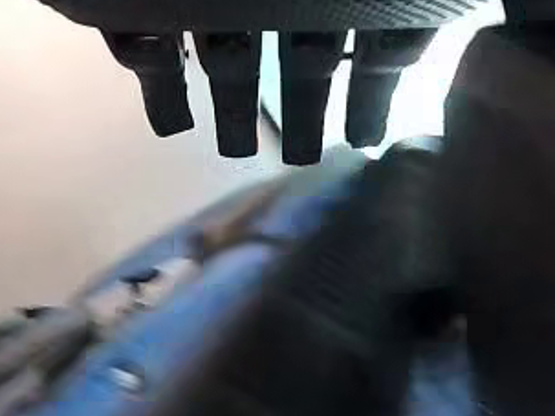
| farther item, the spot at pixel <198, 363> vs the spot at pixel <365, 229> | The spot at pixel <365, 229> |
| farther object (the spot at pixel <288, 393> | the spot at pixel <369, 330>) | The spot at pixel <369, 330> |
| depth at the spot at pixel <372, 407> | 8 cm |
| Distance (the spot at pixel <359, 409>, the spot at pixel <288, 393>) | 1 cm |
| the spot at pixel <198, 363>–the spot at pixel <530, 338> distance | 4 cm |
| direct distance the spot at pixel <365, 229>–the spot at pixel <372, 407> | 5 cm |
| estimated depth of the spot at pixel <359, 409> | 8 cm |
